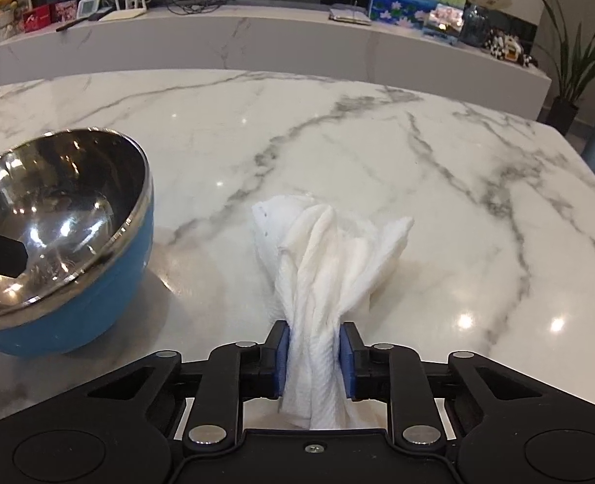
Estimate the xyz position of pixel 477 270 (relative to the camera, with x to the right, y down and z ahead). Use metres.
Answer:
(0.119, 0.019, 0.221)

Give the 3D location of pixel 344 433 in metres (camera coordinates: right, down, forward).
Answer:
(0.008, 0.034, 0.058)

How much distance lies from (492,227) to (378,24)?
1284 mm

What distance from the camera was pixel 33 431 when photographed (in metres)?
0.048

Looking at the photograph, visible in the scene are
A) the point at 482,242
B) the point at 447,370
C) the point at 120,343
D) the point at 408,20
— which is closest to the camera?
the point at 447,370

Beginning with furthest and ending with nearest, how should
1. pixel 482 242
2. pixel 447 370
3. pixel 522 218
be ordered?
pixel 522 218 → pixel 482 242 → pixel 447 370

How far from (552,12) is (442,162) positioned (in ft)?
5.025

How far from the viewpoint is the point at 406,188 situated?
27.7cm

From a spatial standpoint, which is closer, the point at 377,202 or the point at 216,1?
the point at 377,202

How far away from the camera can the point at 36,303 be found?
10.0 cm

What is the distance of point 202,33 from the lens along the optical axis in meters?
1.185

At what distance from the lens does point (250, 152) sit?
0.966 feet

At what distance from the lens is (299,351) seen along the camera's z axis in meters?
0.130

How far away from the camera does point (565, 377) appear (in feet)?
0.538

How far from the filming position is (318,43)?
119.2 cm

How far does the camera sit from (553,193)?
0.302m

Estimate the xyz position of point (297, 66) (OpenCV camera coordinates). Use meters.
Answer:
(-0.006, -0.657, 1.259)

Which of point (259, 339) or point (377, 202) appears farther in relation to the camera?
point (377, 202)

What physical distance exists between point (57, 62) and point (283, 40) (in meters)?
1.040

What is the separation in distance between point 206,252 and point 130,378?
0.463ft

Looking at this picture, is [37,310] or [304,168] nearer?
[37,310]

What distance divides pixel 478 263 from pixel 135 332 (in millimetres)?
215

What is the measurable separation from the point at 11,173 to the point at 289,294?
174mm
